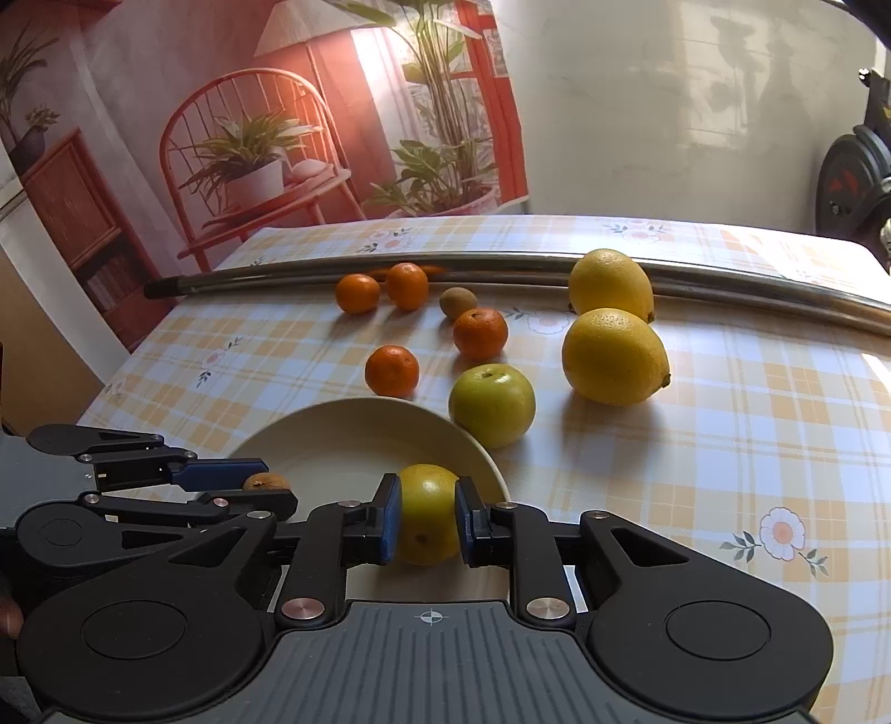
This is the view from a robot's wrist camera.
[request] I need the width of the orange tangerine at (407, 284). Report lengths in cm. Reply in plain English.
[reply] The orange tangerine at (407, 284) is roughly 3.5 centimeters across.
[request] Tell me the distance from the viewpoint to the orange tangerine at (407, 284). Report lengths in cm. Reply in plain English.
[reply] The picture puts the orange tangerine at (407, 284) at a depth of 33.0 centimeters.
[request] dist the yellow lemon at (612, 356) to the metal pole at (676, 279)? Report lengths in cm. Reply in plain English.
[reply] The distance from the yellow lemon at (612, 356) to the metal pole at (676, 279) is 13.1 centimeters.
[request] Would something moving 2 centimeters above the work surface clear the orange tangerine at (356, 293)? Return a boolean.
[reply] False
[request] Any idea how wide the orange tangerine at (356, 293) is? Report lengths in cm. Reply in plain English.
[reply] Edge to edge, the orange tangerine at (356, 293) spans 4.0 centimeters.
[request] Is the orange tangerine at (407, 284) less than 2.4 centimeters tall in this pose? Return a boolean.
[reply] False
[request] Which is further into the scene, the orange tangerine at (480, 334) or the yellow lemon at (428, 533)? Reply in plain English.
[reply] Of the orange tangerine at (480, 334) and the yellow lemon at (428, 533), the one farther from the camera is the orange tangerine.
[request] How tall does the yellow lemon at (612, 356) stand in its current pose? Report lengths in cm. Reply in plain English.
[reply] The yellow lemon at (612, 356) rises 5.2 centimeters from the work surface.
